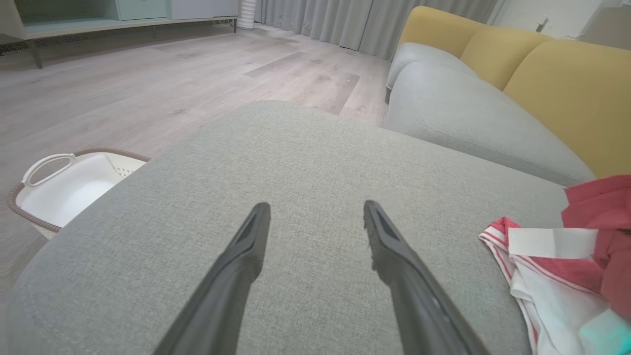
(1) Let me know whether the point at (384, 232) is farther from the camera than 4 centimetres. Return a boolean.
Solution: true
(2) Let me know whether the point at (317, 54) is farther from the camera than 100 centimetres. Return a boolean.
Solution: true
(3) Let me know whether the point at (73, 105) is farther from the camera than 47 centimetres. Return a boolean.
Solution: true
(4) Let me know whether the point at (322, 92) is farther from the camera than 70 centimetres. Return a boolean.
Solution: true
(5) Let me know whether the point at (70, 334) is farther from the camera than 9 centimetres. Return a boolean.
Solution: true
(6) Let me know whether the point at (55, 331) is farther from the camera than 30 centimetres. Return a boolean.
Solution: false
